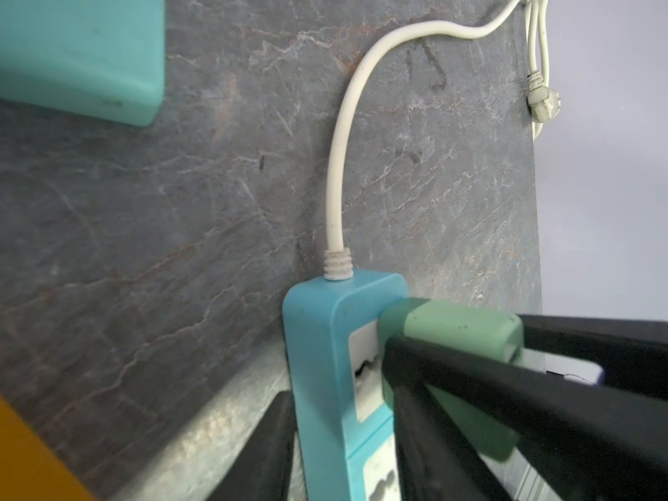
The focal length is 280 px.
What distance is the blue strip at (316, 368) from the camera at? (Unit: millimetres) Approximately 107 millimetres.
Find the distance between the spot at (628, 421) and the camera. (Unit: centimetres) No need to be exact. Approximately 5 centimetres.
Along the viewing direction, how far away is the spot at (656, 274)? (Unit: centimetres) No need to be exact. Approximately 33 centimetres.
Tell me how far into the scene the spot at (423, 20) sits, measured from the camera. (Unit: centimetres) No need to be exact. Approximately 19 centimetres.
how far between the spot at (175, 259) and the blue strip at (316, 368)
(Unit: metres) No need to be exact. Approximately 0.06 metres.
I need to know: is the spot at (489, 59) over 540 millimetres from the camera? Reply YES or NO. NO.
